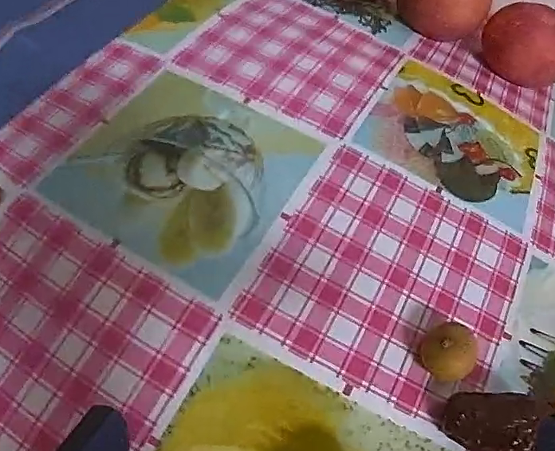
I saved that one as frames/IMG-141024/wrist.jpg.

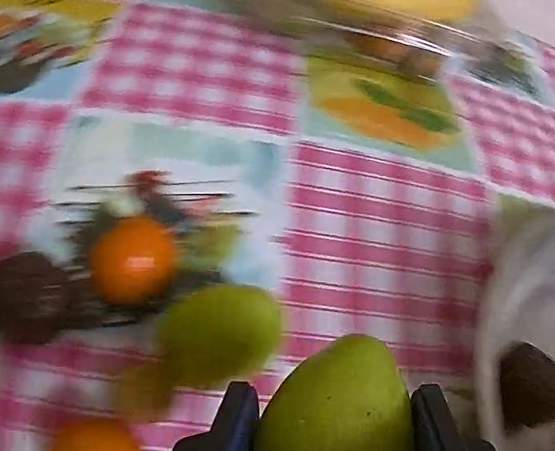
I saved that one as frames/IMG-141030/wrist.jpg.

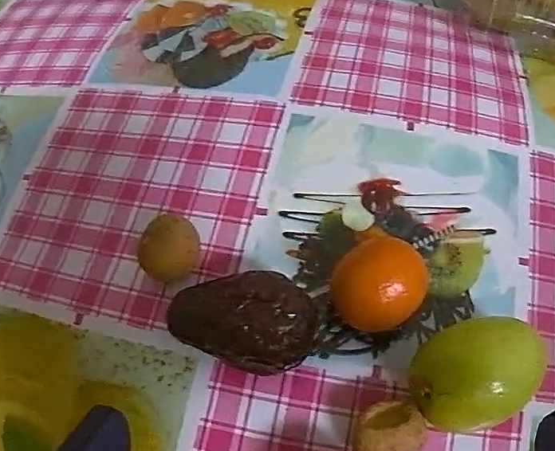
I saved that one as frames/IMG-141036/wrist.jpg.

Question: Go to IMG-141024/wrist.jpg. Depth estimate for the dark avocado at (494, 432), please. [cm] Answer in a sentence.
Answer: Along the camera's viewing axis, the dark avocado at (494, 432) is 17.2 cm out.

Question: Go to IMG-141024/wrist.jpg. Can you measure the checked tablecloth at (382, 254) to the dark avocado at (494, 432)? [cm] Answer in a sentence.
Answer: The 3D distance between the checked tablecloth at (382, 254) and the dark avocado at (494, 432) comes to 10.3 cm.

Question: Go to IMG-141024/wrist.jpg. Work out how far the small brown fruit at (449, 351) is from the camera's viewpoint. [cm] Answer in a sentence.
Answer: The camera sees the small brown fruit at (449, 351) at a depth of 19.4 cm.

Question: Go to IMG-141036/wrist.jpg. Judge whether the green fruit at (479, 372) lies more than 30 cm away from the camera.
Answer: No.

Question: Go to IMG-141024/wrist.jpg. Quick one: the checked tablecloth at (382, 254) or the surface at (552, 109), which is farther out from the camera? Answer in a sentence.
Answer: Of the surface at (552, 109) and the checked tablecloth at (382, 254), the more distant from the viewpoint is the surface at (552, 109).

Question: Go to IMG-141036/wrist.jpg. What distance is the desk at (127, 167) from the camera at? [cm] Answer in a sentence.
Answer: The desk at (127, 167) sits 23.0 cm from the camera.

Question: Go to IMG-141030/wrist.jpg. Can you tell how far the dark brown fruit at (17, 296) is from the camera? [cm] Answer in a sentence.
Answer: The depth at the dark brown fruit at (17, 296) is 16.6 cm.

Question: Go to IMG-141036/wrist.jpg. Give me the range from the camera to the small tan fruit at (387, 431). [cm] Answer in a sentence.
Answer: The small tan fruit at (387, 431) lies at roughly 14.5 cm from the camera.

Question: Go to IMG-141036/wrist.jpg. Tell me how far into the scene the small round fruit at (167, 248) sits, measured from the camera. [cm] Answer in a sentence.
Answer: The depth of the small round fruit at (167, 248) is 18.4 cm.

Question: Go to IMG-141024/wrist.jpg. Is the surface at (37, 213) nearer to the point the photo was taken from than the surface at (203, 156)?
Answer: Yes.

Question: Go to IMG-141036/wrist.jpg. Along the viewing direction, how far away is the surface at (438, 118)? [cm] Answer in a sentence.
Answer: The camera is separated from the surface at (438, 118) by 23.2 cm.

